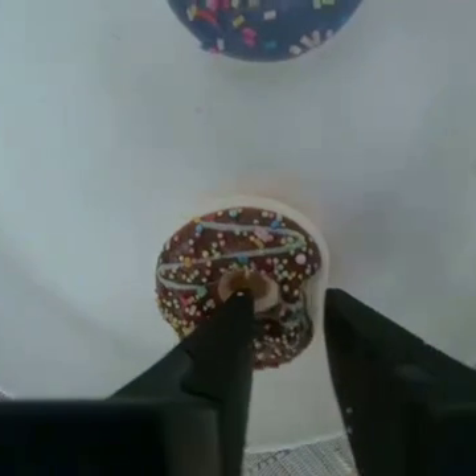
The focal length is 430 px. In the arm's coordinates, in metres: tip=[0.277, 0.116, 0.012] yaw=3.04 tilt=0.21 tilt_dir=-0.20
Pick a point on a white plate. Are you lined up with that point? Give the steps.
White plate: at (33, 198)
Spot straight below the gripper: (298, 311)
Gap right in the image ≈ -0.080 m
Gap up in the image ≈ 0.023 m
Image right, in the arm's axes = (cos(yaw), sin(yaw)) = (cos(3.04), sin(3.04)) = (-0.995, 0.101)
Image up, in the arm's axes = (-sin(yaw), cos(yaw)) = (-0.101, -0.995)
Move = gap right × image right + gap up × image up = -0.080 × (-0.995, 0.101) + 0.023 × (-0.101, -0.995) = (0.077, -0.031) m
New position = tip + move = (0.277, 0.116) + (0.077, -0.031) = (0.354, 0.085) m
Length of the move = √(0.077² + (-0.031)²) = 0.083 m
Lined up (within 0.02 m)? 0.083 ≥ 0.02, so no
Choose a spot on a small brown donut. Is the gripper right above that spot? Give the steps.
Small brown donut: at (237, 286)
Spot straight below the gripper: (298, 311)
Gap right in the image ≈ -0.015 m
Gap up in the image ≈ 0.009 m
Image right, in the arm's axes = (cos(yaw), sin(yaw)) = (cos(3.04), sin(3.04)) = (-0.995, 0.101)
Image up, in the arm's axes = (-sin(yaw), cos(yaw)) = (-0.101, -0.995)
Move = gap right × image right + gap up × image up = -0.015 × (-0.995, 0.101) + 0.009 × (-0.101, -0.995) = (0.014, -0.010) m
New position = tip + move = (0.277, 0.116) + (0.014, -0.010) = (0.291, 0.106) m
Length of the move = √(0.014² + (-0.010)²) = 0.017 m
Lined up (within 0.02 m)? 0.017 < 0.02, so yes
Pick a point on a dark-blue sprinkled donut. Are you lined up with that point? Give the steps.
Dark-blue sprinkled donut: at (258, 20)
Spot straight below the gripper: (298, 311)
Gap right in the image ≈ -0.009 m
Gap up in the image ≈ 0.066 m
Image right, in the arm's axes = (cos(yaw), sin(yaw)) = (cos(3.04), sin(3.04)) = (-0.995, 0.101)
Image up, in the arm's axes = (-sin(yaw), cos(yaw)) = (-0.101, -0.995)
Move = gap right × image right + gap up × image up = -0.009 × (-0.995, 0.101) + 0.066 × (-0.101, -0.995) = (0.002, -0.067) m
New position = tip + move = (0.277, 0.116) + (0.002, -0.067) = (0.279, 0.049) m
Length of the move = √(0.002² + (-0.067)²) = 0.067 m
Lined up (within 0.02 m)? 0.067 ≥ 0.02, so no
